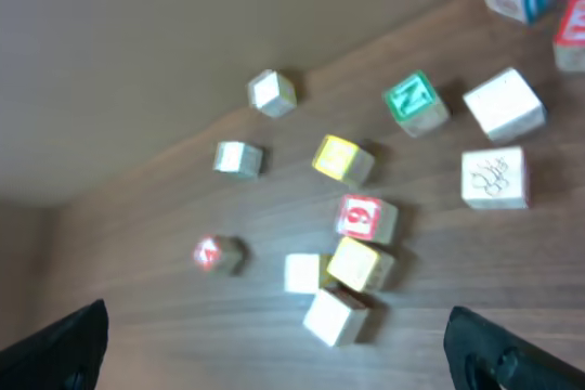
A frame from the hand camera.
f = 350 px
**Holding the cubes at <336, 159> still, which way must the gripper be shifted, left or right as the camera sees it, to end up at the cubes at <336, 159>?**
Right

**If horizontal pixel positions are counted from the image's left edge, is the tower at <367, 217>'s value larger or smaller than the gripper's?**
Larger

